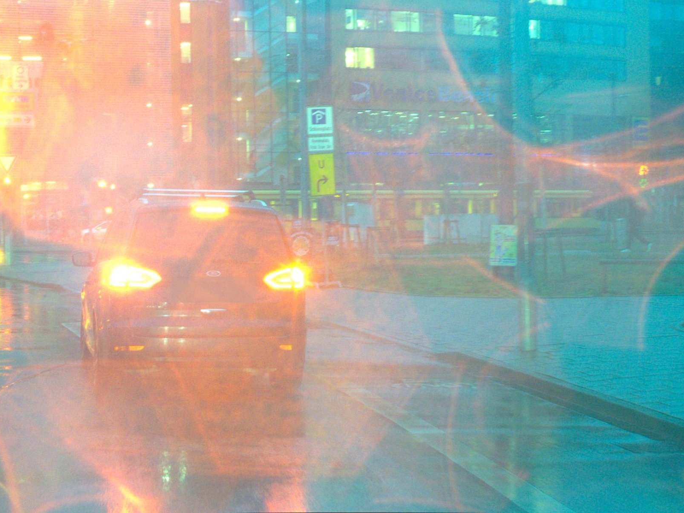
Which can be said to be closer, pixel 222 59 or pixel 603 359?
pixel 603 359

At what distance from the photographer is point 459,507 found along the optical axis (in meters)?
8.12

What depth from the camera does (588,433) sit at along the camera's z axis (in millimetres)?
10839

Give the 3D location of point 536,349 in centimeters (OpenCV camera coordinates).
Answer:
(212, 100, 1593)

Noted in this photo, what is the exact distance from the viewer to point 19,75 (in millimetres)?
52361

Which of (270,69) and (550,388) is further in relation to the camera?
(270,69)

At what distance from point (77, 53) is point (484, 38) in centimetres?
2571

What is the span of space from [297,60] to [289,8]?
43.0 inches

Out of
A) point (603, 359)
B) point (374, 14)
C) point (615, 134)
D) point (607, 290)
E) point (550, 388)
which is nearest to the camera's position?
point (550, 388)

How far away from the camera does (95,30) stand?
52.6 meters

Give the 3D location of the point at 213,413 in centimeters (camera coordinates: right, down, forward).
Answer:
(-105, 127, 1194)

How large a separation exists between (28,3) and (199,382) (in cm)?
4256

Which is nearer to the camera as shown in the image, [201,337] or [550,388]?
[201,337]

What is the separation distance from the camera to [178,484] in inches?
464

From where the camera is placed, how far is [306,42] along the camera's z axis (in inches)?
1202

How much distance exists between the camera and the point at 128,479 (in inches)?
467

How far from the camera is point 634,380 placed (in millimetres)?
13155

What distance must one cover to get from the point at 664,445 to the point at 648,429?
3.18ft

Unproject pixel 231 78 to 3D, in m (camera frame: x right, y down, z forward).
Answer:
(-2.31, -3.68, 30.57)

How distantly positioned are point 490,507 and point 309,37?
2325cm

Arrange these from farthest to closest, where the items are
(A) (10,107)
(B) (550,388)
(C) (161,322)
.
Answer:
(A) (10,107) > (B) (550,388) > (C) (161,322)

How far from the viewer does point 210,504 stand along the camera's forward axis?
38.6 feet

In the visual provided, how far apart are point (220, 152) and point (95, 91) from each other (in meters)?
23.5
